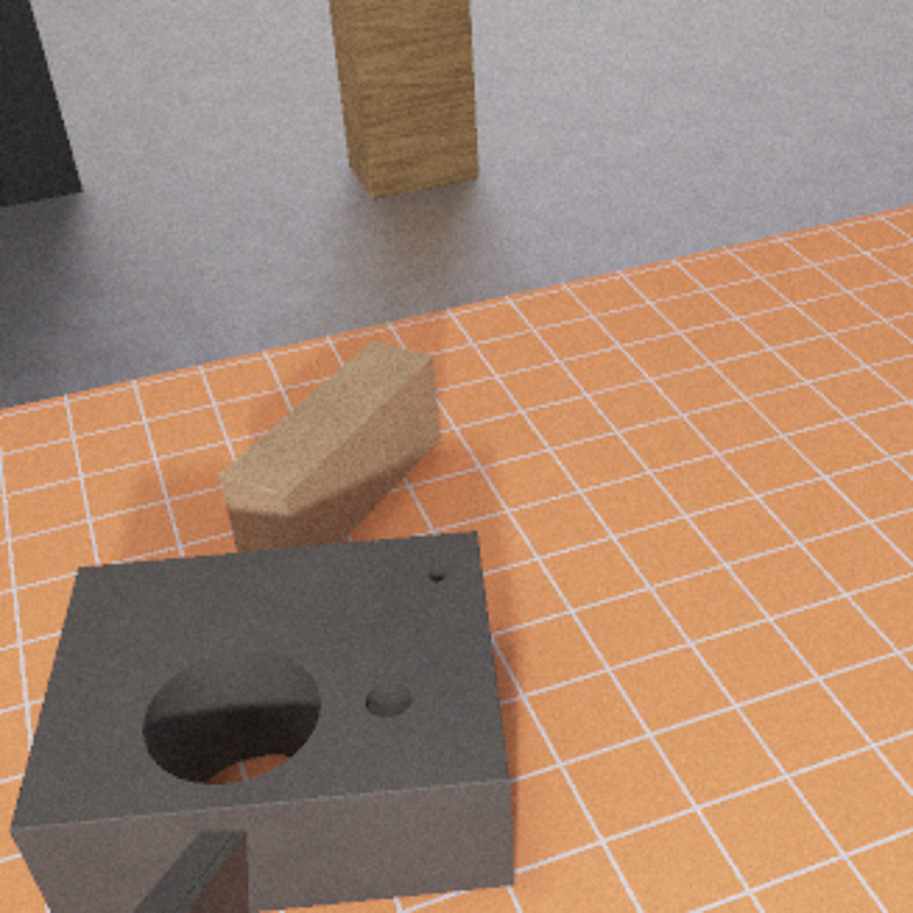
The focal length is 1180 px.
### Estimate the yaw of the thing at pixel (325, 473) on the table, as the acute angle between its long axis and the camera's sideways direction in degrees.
60

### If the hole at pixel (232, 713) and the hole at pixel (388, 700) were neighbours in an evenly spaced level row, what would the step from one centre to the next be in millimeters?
48

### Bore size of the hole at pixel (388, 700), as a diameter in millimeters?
14

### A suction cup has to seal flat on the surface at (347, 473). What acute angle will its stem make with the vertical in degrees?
90

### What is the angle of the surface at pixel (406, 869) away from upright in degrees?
0

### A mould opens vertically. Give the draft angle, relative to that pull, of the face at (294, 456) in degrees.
90

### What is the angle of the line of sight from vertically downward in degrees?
54

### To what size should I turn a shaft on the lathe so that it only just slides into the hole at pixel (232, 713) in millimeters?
54

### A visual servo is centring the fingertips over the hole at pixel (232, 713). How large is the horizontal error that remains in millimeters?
196

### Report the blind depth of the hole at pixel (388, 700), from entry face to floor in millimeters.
4

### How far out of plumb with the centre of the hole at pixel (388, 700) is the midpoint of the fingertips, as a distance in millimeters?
180

